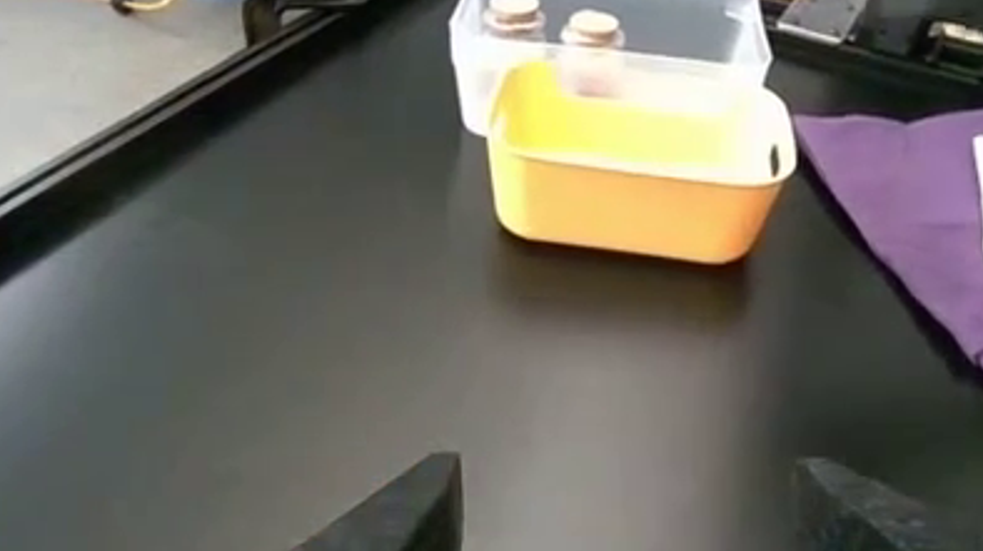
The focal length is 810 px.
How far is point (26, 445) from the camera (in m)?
0.320
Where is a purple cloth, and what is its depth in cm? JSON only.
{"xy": [894, 168], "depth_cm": 49.7}
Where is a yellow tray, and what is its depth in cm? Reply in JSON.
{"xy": [652, 175], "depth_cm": 38.1}
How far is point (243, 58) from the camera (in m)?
0.526
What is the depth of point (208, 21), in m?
2.568
